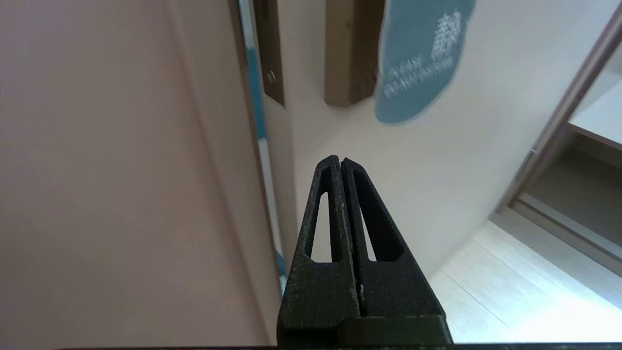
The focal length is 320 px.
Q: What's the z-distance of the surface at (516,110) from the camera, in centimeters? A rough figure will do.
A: The surface at (516,110) sits about 65 cm away.
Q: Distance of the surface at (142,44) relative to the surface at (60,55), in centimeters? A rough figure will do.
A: Around 4 cm, point to point.
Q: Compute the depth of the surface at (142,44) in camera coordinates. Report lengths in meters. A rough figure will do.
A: It's roughly 0.19 m from the lens.
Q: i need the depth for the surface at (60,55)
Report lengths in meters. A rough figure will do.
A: The camera is 0.17 m from the surface at (60,55).
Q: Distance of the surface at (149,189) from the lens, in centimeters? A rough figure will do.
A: 24 cm from the camera.
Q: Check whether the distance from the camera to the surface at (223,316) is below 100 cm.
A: Yes
